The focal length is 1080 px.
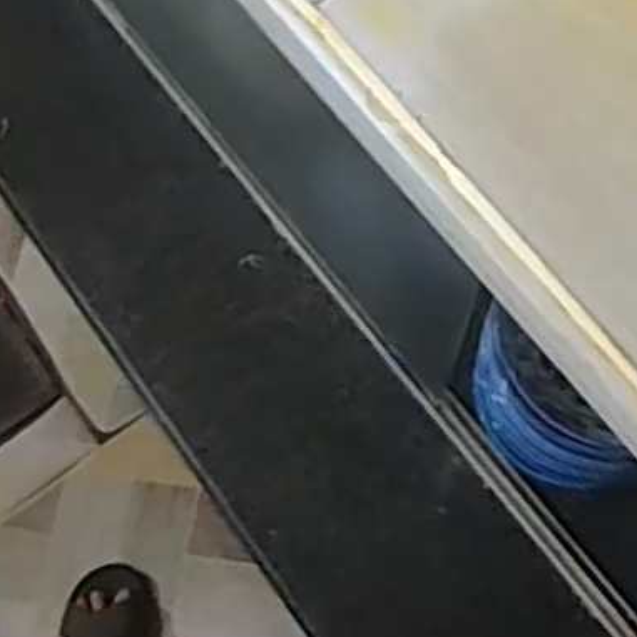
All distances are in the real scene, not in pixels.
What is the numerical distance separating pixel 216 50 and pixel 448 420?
1.322 ft

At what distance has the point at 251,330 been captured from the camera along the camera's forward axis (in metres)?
0.978

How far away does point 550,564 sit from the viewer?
899 mm

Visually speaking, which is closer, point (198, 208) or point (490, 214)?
point (490, 214)

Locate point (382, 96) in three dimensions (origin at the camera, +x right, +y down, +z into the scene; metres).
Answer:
(0.036, -0.124, 0.592)

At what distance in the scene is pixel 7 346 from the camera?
153.1 cm

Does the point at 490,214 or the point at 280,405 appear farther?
the point at 280,405

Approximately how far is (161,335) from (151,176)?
5.92 inches

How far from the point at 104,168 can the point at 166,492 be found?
56.3 cm

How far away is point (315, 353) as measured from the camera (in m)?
0.956

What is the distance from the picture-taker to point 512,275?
56.6cm

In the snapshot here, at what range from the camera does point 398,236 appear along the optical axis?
0.919m

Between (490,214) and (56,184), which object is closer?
(490,214)

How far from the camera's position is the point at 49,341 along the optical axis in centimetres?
150.2

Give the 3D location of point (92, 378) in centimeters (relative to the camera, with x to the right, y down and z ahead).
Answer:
(-30.4, 8.0, 148.5)

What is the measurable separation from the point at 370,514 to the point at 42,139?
1.577ft

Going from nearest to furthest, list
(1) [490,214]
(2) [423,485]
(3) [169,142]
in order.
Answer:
(1) [490,214]
(2) [423,485]
(3) [169,142]

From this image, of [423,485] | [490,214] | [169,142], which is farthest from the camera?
[169,142]

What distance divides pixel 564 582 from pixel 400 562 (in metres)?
0.135

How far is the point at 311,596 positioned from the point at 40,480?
2.185ft

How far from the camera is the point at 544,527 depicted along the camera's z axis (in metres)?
0.890

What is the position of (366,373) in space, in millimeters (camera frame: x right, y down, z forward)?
(42, 47, 932)

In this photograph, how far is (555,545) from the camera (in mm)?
888
